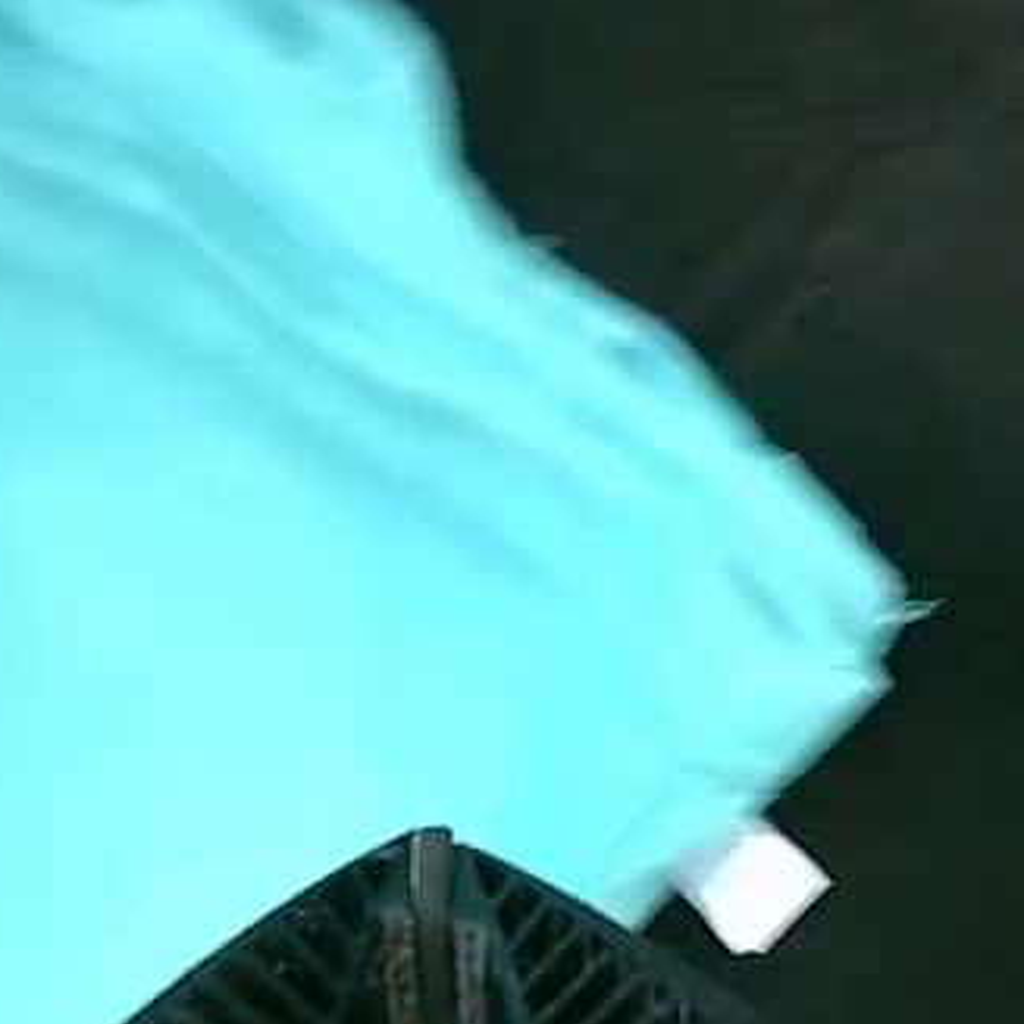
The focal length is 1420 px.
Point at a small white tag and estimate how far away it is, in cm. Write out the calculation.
Location: (756, 884)
Edges: (709, 927), (794, 843)
Span in the image = sqrt((794 - 709)**2 + (927 - 843)**2) = 120 px
Actual span ~ 1.7 cm
Distance from the camera = focal length * actual span / span in the image = 1420 * 1.7 / 120 = 20.1 cm
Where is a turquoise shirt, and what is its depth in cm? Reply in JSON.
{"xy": [136, 480], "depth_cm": 18.6}
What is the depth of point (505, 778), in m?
0.193
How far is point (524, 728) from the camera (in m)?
0.191
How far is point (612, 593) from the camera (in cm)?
18.7
